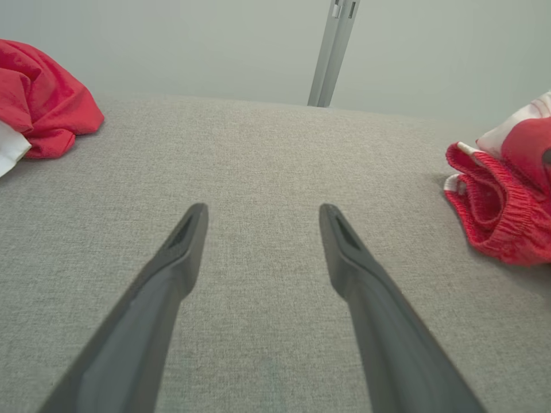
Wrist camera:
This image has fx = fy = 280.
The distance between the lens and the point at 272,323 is 168 mm.
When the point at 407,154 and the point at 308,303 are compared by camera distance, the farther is the point at 407,154.
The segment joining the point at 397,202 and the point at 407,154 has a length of 117 mm.
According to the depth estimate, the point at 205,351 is 151 mm from the camera.
